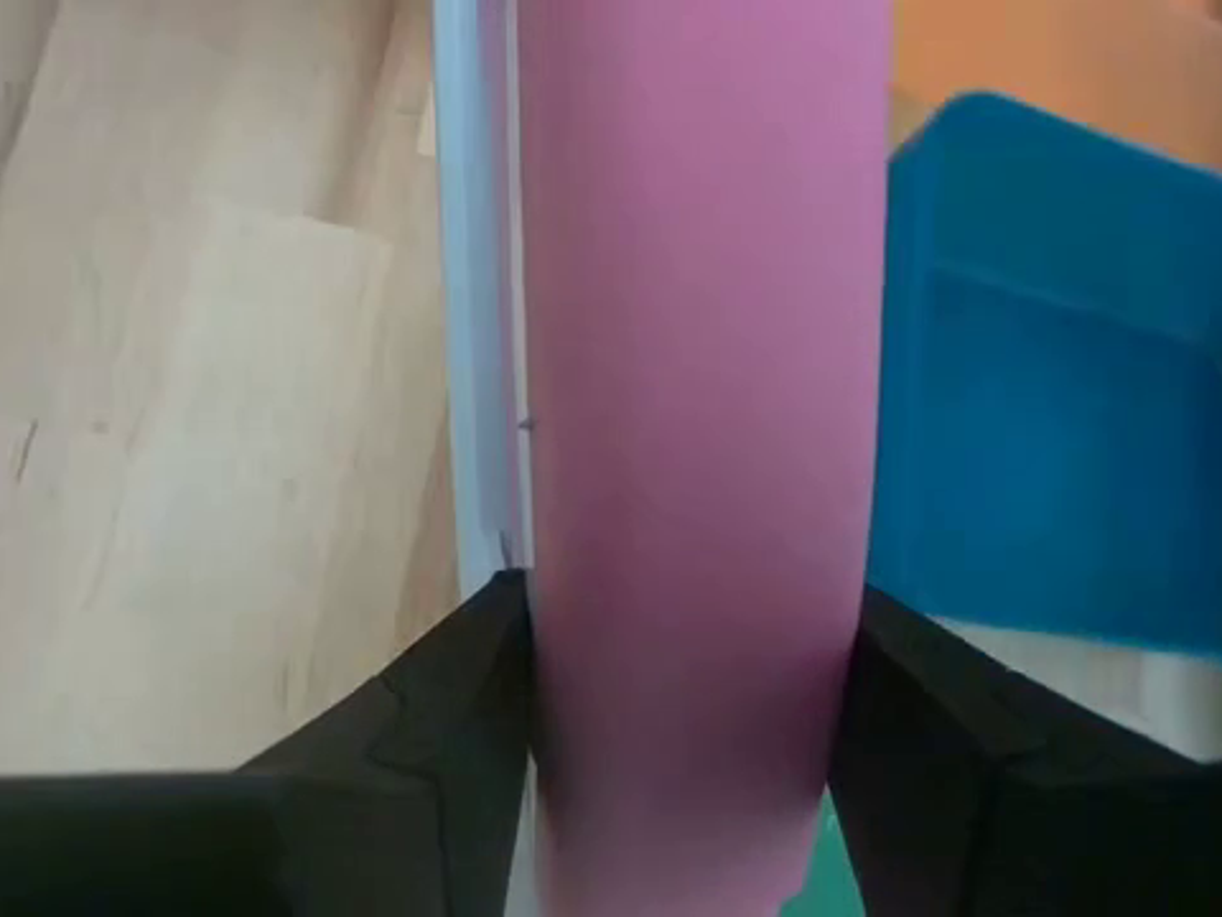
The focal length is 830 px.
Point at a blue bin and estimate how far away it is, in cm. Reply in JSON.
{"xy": [1144, 462], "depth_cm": 27.3}
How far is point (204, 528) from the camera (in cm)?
19.9
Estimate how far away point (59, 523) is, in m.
0.191
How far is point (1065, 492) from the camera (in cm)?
26.6
